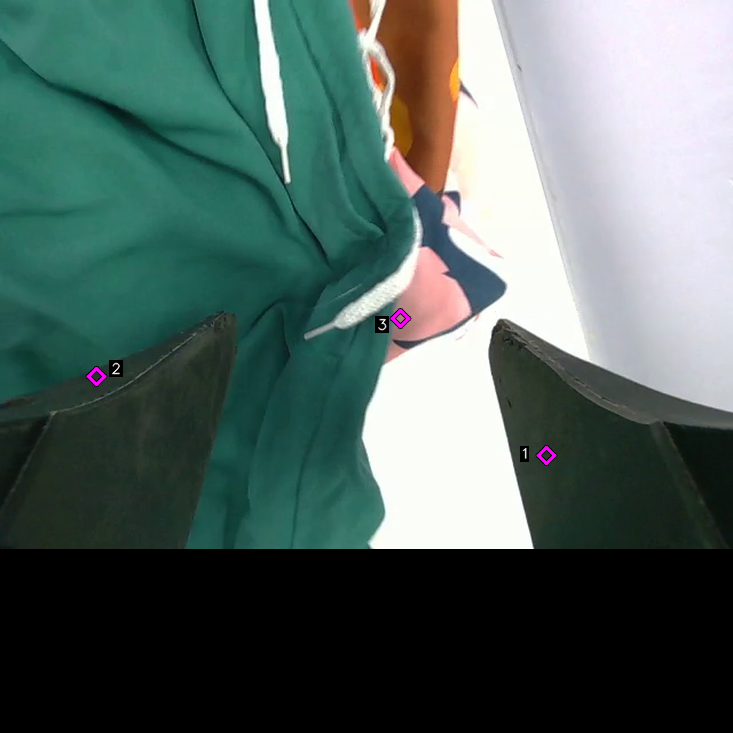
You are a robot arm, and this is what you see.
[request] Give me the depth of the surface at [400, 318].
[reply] 0.179 metres
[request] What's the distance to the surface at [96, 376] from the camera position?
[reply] 0.090 metres
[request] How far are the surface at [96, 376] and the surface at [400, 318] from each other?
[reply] 0.112 metres
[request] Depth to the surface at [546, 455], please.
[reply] 0.102 metres
